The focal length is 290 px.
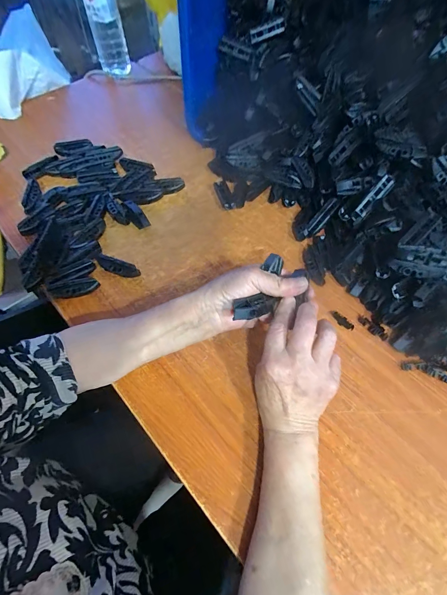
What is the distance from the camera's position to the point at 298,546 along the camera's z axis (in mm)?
236

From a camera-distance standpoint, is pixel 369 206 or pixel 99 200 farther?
pixel 99 200

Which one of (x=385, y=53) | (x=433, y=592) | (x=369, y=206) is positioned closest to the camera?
(x=433, y=592)

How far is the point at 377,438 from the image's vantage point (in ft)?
1.095

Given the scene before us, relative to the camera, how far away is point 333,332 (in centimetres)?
29.1

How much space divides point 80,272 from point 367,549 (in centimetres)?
49.7

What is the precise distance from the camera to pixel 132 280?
1.510 feet

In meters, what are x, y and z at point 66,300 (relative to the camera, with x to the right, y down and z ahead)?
(-0.233, 0.012, 0.434)

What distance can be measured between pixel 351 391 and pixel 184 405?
215 millimetres

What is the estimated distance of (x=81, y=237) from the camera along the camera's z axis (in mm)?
482

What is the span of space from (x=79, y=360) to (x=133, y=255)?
0.689ft

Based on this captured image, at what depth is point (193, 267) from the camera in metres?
0.475

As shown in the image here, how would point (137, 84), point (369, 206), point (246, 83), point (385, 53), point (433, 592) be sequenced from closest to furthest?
point (433, 592)
point (369, 206)
point (385, 53)
point (246, 83)
point (137, 84)

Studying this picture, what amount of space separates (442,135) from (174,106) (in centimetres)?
56.1

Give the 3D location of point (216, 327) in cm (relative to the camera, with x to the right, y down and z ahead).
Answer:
(-0.8, 4.0, 34.4)

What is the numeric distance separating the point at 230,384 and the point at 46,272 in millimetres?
316

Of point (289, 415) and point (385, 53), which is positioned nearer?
point (289, 415)

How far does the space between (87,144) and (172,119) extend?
0.222 m

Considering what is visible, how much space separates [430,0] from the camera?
19.97 inches

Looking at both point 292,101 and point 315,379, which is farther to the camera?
point 292,101

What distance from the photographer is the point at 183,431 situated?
0.335 meters

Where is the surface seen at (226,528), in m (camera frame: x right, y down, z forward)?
(0.003, 0.245, 0.277)

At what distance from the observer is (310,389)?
28.7cm
